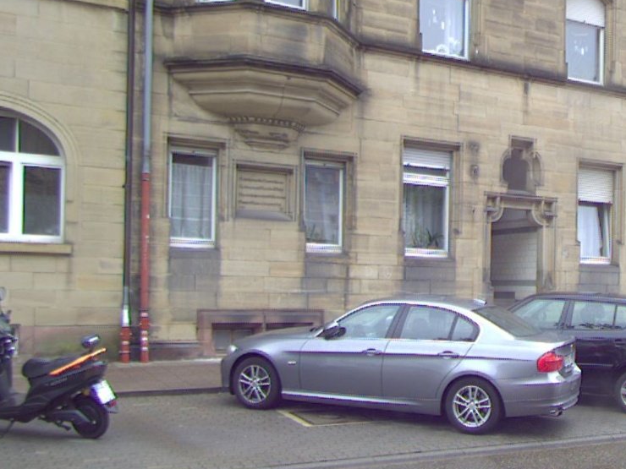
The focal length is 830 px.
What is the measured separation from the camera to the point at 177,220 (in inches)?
572

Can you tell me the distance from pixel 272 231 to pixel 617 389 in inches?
262

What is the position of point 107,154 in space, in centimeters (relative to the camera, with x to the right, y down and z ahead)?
(-309, -117, 1378)

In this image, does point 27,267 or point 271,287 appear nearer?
point 27,267

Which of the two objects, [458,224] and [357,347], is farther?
[458,224]

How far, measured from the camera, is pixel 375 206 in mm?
15449

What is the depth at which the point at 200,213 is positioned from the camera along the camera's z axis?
14646 mm

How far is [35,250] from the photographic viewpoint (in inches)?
527

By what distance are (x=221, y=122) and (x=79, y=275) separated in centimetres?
326

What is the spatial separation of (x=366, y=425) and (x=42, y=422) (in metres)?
3.33

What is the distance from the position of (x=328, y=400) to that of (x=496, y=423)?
2280 millimetres

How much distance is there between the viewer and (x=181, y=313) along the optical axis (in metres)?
14.1

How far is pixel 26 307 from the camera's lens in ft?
43.5

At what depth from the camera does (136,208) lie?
45.3ft

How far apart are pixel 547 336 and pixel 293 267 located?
21.7 feet

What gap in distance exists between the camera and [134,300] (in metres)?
13.8

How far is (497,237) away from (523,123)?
2.82 meters

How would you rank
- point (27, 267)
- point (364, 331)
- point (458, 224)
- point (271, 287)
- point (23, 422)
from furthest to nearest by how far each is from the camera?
point (458, 224) > point (271, 287) > point (27, 267) > point (364, 331) > point (23, 422)

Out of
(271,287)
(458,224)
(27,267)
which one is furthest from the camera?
(458,224)

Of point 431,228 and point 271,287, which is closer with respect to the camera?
point 271,287

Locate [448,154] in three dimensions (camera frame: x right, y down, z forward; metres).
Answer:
(2.67, -1.51, 16.21)

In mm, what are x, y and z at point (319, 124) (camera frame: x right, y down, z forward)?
(156, -1862, 15107)

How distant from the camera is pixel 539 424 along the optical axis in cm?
868
